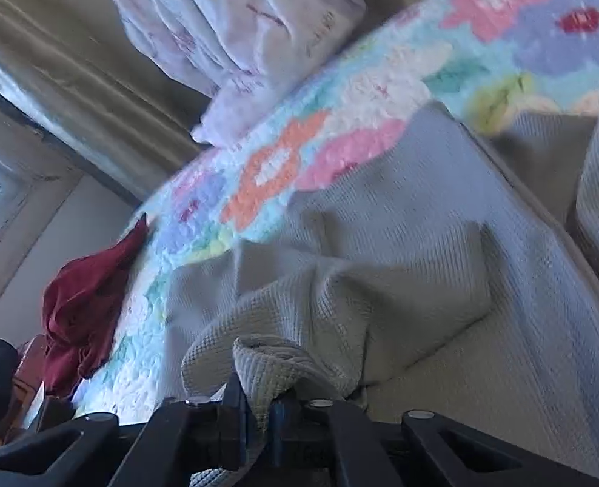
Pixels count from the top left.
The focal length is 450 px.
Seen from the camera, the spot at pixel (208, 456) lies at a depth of 3 in.
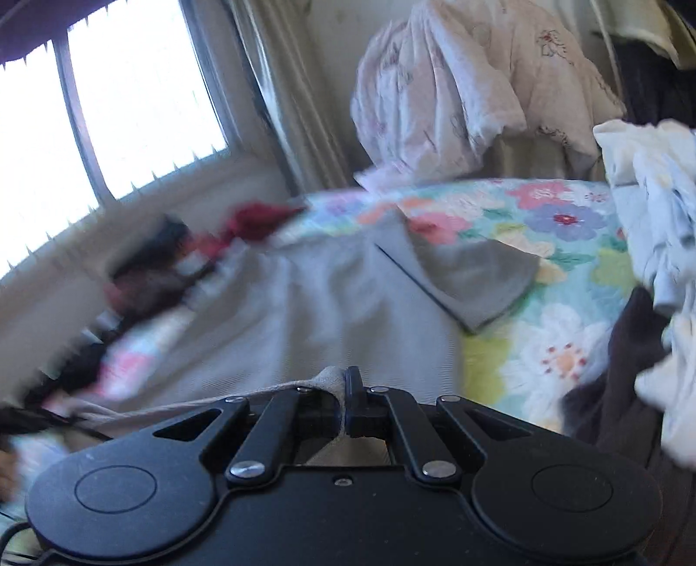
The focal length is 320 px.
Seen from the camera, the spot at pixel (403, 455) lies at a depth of 3 in.
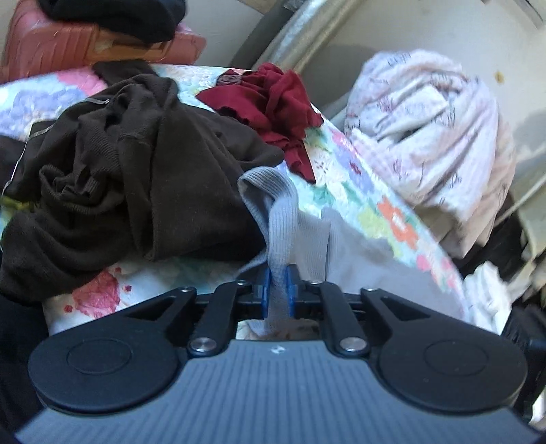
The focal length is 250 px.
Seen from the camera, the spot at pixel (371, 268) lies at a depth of 15 in.
